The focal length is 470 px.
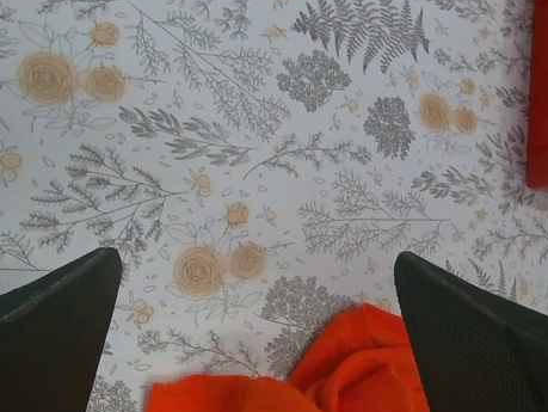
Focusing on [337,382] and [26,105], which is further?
[337,382]

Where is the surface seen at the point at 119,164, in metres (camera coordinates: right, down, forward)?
(-0.116, -0.031, 0.348)

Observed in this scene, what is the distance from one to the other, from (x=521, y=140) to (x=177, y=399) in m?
0.447

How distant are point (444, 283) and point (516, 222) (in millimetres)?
455

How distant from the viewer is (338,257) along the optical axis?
41.7 centimetres

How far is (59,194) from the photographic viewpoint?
329 mm

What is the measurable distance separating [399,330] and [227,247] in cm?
16.9

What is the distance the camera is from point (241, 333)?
1.230 feet

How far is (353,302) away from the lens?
42.0 cm

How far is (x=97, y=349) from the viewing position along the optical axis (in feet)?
0.427

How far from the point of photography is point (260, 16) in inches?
16.05

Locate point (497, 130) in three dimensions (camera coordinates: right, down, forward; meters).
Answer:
(0.242, -0.082, 0.512)

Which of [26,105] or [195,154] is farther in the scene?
[195,154]

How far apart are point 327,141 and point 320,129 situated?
13 millimetres

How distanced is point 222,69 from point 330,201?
146mm

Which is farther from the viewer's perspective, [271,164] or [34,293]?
[271,164]

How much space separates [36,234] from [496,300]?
1.001 ft

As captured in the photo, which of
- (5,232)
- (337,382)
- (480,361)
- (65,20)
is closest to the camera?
(480,361)

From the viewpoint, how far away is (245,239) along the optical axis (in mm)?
383

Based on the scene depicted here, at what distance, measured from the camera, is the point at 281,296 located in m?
0.392

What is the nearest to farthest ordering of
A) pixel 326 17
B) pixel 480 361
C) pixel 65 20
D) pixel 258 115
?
1. pixel 480 361
2. pixel 65 20
3. pixel 258 115
4. pixel 326 17

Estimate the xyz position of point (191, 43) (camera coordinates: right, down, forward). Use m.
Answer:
(-0.067, -0.133, 0.379)

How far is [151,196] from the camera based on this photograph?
355 mm
